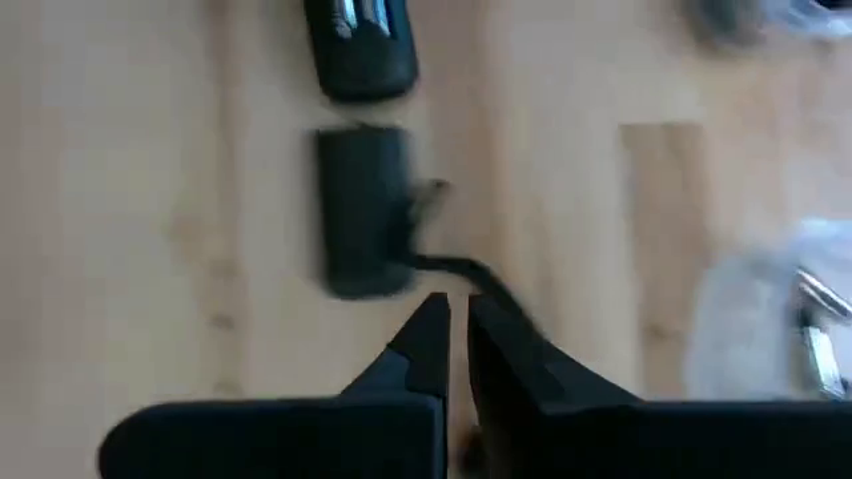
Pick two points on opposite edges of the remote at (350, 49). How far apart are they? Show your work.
Actual size ≈ 4.3 cm
Edge pixels: (312, 56), (413, 38)
Size in pixels = √((413 - 312)² + (56 - 38)²) = 103 px
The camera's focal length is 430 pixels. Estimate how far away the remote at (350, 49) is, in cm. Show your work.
Depth = focal length × actual size / size in pixels = 430 × 4.3 / 103 = 18.0 cm
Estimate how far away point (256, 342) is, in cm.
17.0
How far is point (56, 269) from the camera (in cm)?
16.3
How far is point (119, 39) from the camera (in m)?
0.170
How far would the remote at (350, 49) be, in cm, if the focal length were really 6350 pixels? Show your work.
Depth = focal length × actual size / size in pixels = 6350 × 4.3 / 103 = 265.1 cm
